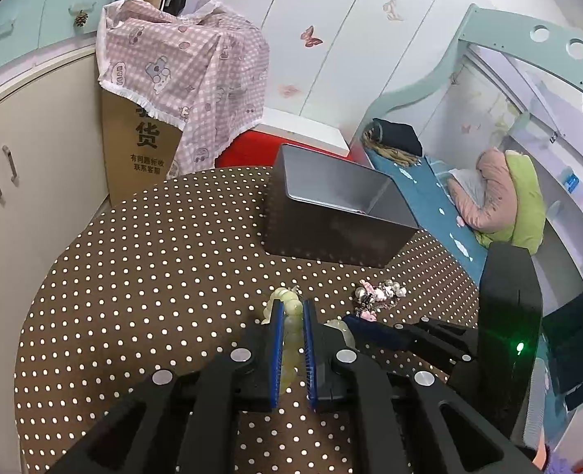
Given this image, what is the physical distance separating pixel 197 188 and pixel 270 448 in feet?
0.846

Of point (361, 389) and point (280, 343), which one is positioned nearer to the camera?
point (361, 389)

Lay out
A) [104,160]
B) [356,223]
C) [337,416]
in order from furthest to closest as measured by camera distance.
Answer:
[104,160] > [356,223] > [337,416]

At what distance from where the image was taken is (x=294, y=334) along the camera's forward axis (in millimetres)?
118

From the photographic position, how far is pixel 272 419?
0.141m

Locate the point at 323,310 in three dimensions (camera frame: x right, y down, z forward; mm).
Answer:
(28, 65, 217)

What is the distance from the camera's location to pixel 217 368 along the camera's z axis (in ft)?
0.229

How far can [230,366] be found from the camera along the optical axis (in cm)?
7.1

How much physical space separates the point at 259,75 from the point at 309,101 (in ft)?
1.361

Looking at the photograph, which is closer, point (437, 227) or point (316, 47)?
point (437, 227)

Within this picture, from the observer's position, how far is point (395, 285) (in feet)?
0.820

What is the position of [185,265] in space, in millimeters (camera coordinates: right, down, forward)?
(-90, 24, 201)

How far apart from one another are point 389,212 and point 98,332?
1.033ft

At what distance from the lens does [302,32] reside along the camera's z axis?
41.89 inches

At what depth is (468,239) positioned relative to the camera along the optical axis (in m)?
1.092

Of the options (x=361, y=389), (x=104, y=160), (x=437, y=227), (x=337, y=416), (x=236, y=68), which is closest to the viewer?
(x=361, y=389)

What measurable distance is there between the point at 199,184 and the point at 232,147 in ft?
3.402

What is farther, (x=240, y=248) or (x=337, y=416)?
(x=240, y=248)

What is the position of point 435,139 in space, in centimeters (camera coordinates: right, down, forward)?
(101.5, -69.9, 150.2)

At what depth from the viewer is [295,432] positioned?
5.45 inches

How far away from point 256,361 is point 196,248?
0.161 metres

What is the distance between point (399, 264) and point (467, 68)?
5.619 ft

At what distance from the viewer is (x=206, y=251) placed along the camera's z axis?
218 millimetres
